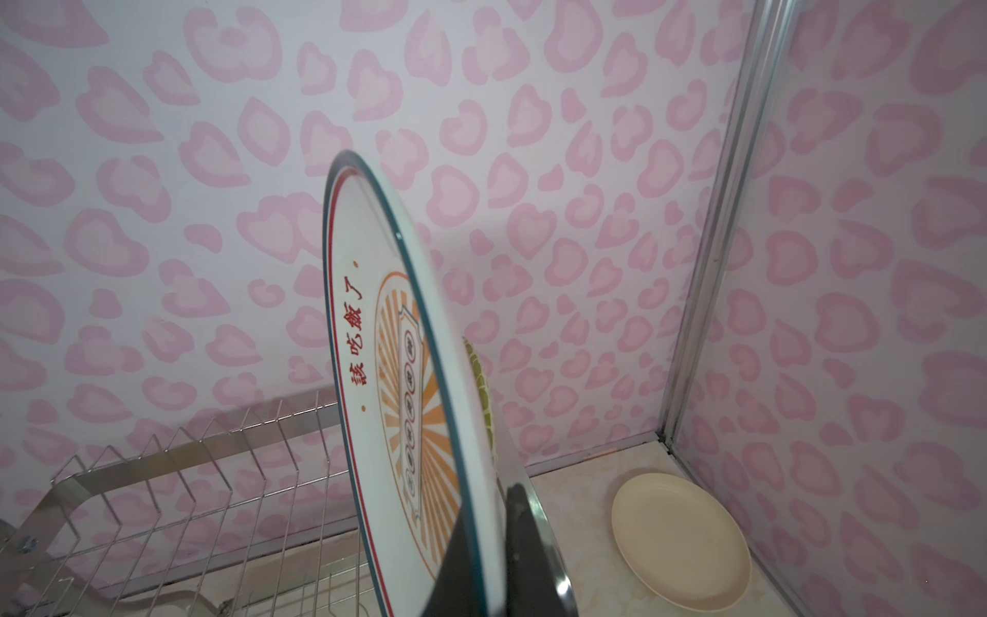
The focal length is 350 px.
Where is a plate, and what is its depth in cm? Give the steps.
Pixel: (676, 534)
Endpoints: (642, 581), (719, 503)
Size in pixels = sqrt((719 - 642)^2 + (581 - 503)^2) = 110 px
Real size: about 18.1 cm
Depth = focal length * real size / size in pixels = 350 * 18.1 / 110 = 57.6 cm
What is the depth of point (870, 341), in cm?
39.9
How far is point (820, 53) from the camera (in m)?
0.394
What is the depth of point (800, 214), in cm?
44.5
